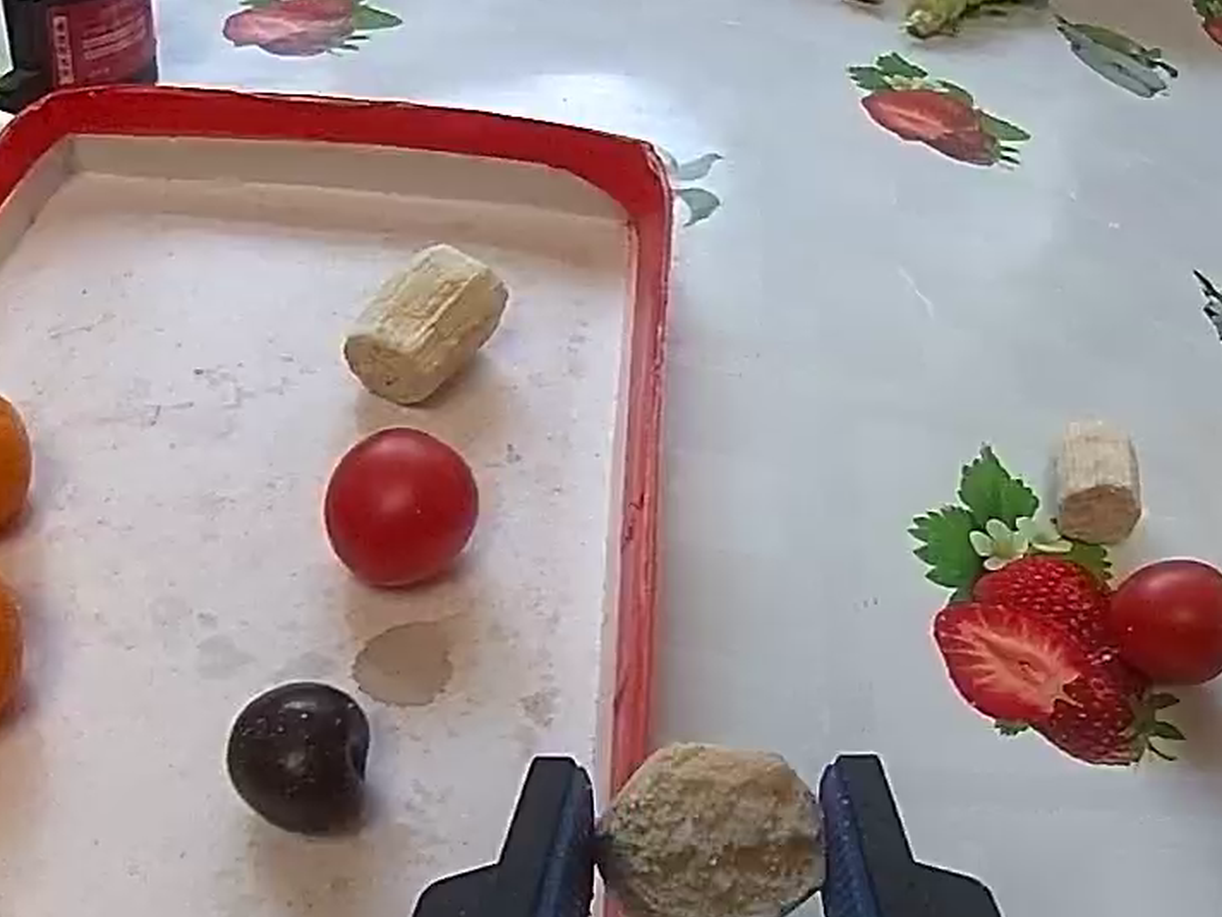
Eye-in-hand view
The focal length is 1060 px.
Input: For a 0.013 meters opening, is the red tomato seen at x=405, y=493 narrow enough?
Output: No.
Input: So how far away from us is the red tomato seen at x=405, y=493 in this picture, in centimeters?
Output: That's 20.8 centimeters.
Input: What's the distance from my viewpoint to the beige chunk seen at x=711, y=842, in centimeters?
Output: The beige chunk seen at x=711, y=842 sits about 11.4 centimeters away.
